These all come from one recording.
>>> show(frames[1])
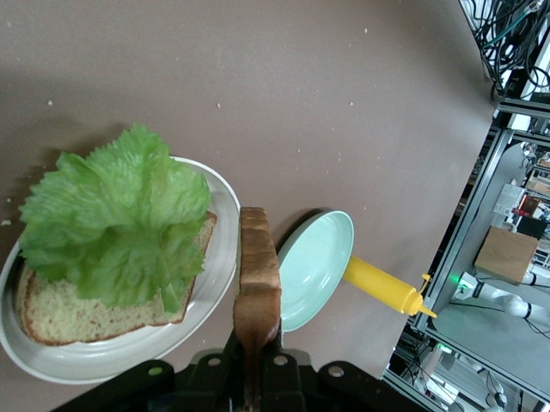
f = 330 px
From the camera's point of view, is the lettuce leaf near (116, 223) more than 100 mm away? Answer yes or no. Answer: Yes.
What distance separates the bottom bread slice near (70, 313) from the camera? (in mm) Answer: 240 mm.
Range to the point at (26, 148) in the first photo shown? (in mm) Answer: 203 mm.
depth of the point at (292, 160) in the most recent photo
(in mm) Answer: 403 mm.
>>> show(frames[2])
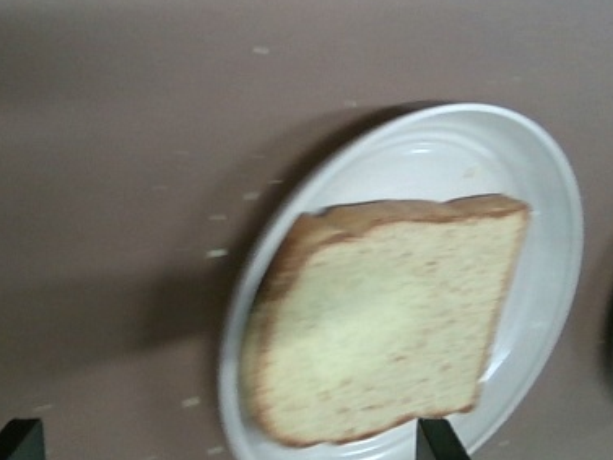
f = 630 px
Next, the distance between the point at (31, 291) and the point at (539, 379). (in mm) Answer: 317 mm.
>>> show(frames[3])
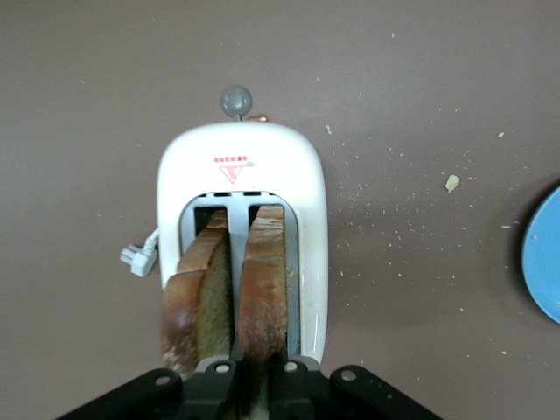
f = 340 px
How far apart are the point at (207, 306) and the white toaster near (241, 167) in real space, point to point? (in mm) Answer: 97 mm.
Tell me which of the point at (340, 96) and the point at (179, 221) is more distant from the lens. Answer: The point at (340, 96).
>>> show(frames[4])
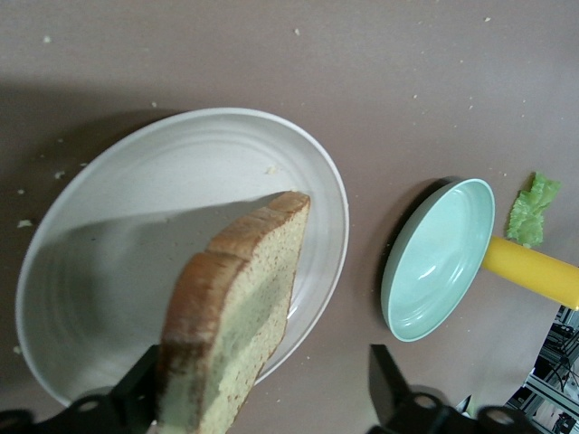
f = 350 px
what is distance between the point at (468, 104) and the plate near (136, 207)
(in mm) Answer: 338 mm.
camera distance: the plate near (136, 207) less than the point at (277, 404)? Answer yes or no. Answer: Yes.
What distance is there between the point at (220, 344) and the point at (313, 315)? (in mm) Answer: 161 mm.
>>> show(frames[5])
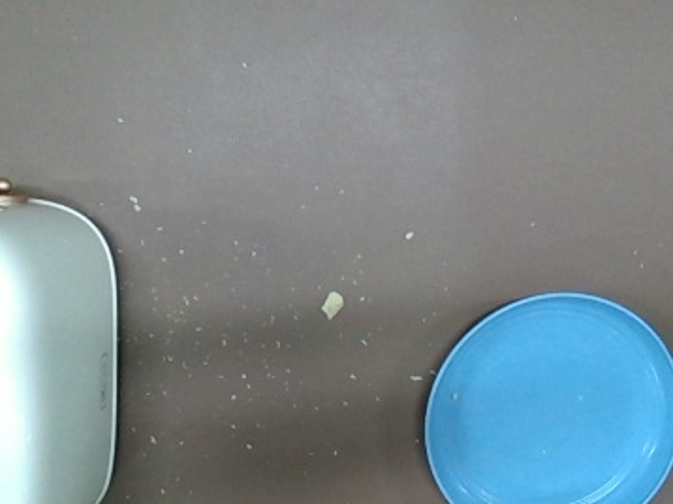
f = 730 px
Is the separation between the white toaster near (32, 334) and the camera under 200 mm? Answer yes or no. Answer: No.
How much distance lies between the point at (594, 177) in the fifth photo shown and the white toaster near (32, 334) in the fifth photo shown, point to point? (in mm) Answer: 391 mm.
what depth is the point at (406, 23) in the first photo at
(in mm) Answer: 486 mm.
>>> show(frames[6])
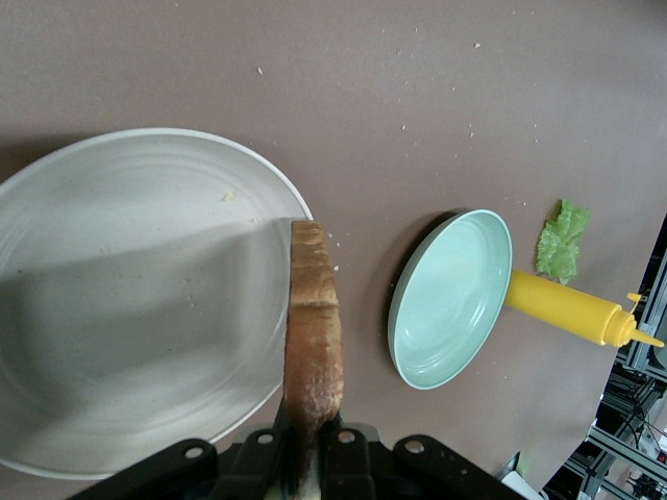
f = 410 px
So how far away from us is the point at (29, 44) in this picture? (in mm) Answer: 172 mm.
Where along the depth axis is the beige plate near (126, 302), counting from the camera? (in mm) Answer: 215 mm.
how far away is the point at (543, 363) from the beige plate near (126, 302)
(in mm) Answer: 769 mm.
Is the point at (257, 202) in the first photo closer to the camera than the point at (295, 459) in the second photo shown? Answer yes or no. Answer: No.
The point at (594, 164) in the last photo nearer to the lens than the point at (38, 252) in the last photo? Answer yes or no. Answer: No.
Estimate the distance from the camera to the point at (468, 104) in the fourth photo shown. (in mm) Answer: 359 mm.
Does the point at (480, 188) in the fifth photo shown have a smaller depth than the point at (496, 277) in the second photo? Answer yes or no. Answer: No.
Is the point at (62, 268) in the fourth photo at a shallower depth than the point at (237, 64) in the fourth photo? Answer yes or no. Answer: Yes.
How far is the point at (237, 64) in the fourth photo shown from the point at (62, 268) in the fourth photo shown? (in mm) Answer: 137 mm.
